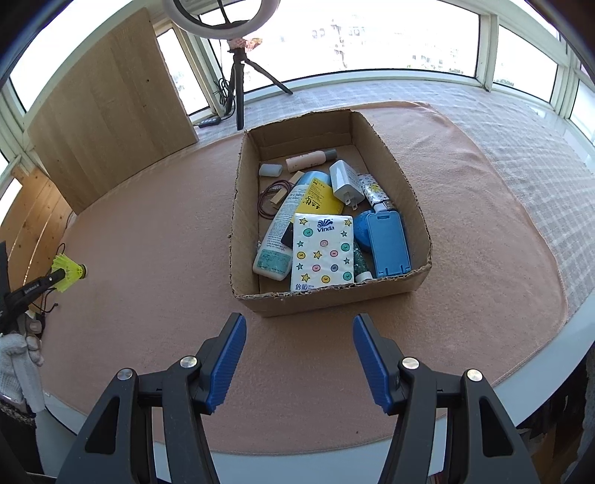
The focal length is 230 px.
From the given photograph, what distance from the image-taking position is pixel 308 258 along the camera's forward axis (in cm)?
19.4

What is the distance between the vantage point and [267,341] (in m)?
0.214

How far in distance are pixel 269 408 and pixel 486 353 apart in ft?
0.727

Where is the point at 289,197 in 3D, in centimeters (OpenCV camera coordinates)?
(-1.0, -7.0, 25.4)

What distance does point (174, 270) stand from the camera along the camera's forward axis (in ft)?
0.920

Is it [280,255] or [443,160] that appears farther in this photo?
[443,160]

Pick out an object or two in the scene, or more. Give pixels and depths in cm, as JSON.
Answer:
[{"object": "tripod", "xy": [238, 67], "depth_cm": 35.1}, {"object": "cardboard box", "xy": [335, 294], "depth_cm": 17.0}, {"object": "Vinda tissue pack", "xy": [322, 251], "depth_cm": 19.4}, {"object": "blue case", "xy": [389, 244], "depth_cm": 20.8}, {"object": "white charger", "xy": [346, 182], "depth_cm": 23.6}, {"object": "white bottle", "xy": [283, 231], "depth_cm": 22.8}]

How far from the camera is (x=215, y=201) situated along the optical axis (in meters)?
0.326

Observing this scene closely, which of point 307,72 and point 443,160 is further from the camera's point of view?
point 307,72

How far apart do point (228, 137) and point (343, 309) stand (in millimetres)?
407

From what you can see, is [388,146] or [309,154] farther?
[388,146]

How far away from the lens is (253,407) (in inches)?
7.24

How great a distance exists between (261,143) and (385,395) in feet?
1.132

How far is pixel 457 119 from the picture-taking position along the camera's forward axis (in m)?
0.339

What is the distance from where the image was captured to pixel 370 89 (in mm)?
444

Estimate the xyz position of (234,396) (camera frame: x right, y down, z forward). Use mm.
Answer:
(-64, 136, 192)

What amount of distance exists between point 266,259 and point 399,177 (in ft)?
0.516

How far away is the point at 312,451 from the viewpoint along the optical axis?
0.156m
